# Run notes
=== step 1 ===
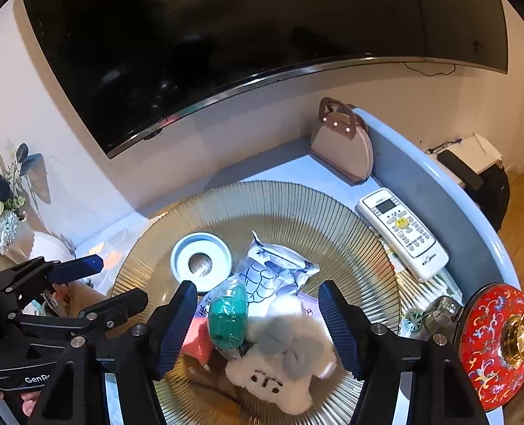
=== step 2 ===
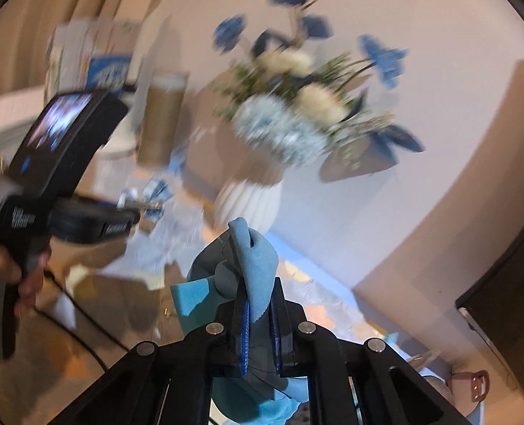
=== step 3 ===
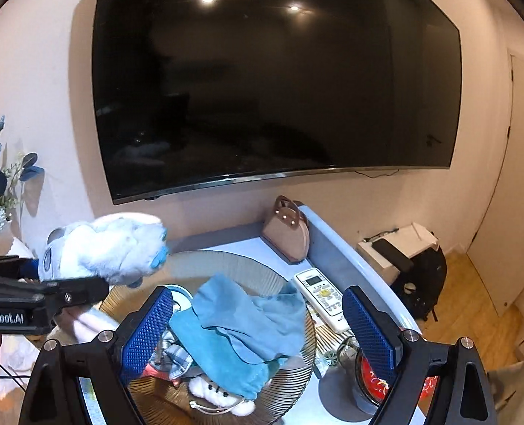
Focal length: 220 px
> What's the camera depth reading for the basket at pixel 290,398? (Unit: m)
around 0.156m
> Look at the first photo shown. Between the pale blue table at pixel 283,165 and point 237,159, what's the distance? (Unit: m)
around 0.086m
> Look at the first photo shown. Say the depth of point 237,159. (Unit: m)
around 0.395m
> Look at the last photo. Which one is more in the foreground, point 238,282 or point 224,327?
point 224,327
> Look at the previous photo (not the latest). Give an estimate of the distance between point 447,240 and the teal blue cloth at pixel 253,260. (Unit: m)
around 0.322m
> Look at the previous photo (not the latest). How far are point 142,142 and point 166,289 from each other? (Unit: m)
around 0.283m
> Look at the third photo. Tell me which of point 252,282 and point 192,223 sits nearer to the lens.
point 252,282
